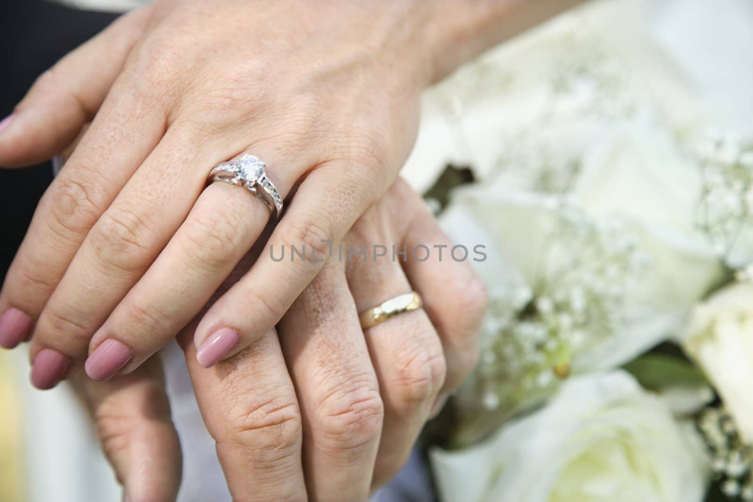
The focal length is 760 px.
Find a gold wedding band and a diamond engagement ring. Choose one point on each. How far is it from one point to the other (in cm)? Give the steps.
Gold wedding band: pixel (390, 309), depth ≈ 24.1 cm
Diamond engagement ring: pixel (250, 180), depth ≈ 21.6 cm
Difference in the image plane ≈ 5.6 cm
Depth difference = 24.1 − 21.6 = 2.5 cm
Total distance = √(difference in the image plane² + depth difference²) = √(5.6² + 2.5²) = 6.1 cm
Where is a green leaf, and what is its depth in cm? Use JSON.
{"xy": [665, 372], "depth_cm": 27.8}
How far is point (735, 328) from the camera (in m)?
0.25
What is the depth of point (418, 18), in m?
0.30
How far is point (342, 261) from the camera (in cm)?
24.0
